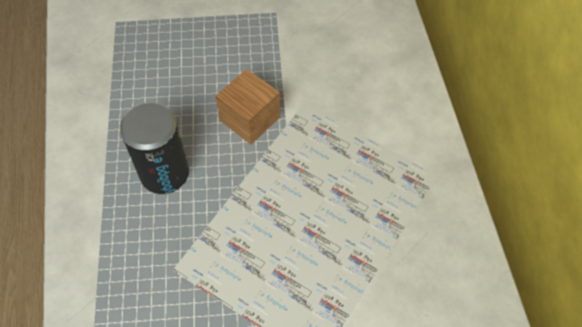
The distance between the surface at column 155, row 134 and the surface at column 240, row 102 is 0.14 meters.
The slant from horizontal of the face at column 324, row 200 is 0°.
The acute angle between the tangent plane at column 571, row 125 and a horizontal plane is 90°.
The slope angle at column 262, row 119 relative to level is 90°.
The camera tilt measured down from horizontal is 60°.
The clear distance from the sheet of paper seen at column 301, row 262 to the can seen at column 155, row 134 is 0.06 meters.
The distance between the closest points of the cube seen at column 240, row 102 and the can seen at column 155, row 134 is 0.08 meters.
